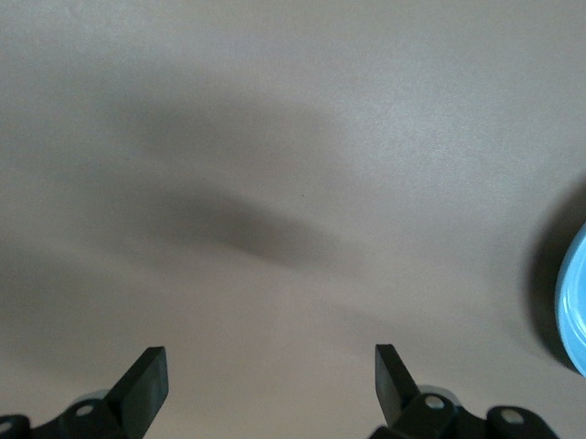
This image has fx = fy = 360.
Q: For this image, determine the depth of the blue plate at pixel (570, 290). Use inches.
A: 10.2
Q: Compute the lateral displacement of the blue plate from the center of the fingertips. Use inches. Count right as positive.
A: +8.5
